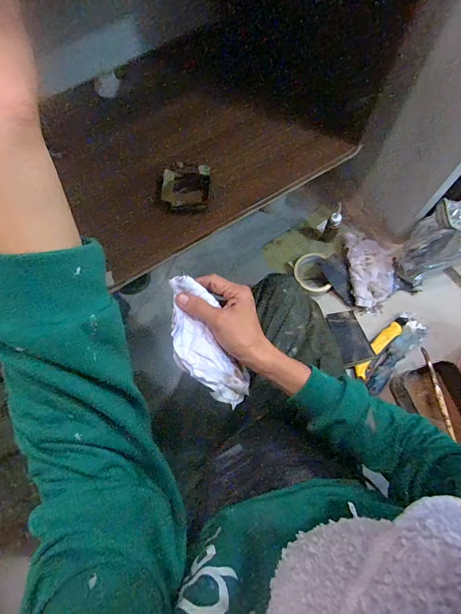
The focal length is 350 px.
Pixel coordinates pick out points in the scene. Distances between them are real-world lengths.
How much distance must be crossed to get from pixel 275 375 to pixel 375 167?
1.876ft

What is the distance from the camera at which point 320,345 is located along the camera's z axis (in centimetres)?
62.9

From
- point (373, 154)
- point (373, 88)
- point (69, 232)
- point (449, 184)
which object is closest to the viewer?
point (69, 232)

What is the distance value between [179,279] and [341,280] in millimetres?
476

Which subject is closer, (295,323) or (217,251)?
(295,323)

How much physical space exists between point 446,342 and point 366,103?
52.3 centimetres

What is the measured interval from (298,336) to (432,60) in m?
0.509

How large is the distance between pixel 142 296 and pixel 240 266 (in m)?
0.250

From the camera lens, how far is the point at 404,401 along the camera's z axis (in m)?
0.680

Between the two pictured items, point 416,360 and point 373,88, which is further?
point 416,360

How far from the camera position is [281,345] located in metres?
0.633

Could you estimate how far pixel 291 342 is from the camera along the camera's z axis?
63.1 centimetres

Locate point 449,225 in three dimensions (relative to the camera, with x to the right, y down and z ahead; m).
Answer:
(0.383, -0.143, 0.617)

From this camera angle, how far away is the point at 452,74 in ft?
1.858

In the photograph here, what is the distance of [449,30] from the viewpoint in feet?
1.767

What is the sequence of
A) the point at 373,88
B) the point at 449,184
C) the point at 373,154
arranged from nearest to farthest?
1. the point at 373,88
2. the point at 449,184
3. the point at 373,154

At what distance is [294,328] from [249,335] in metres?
0.243

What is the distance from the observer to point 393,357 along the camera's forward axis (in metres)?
0.725

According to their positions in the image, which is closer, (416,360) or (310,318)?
(310,318)

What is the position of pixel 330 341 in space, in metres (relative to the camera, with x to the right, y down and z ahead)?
(0.180, 0.062, 0.638)

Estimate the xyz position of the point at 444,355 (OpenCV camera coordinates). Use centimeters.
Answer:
(46.8, 10.6, 77.2)

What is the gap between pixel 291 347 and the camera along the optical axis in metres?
0.626

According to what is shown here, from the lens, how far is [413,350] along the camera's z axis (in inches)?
29.17
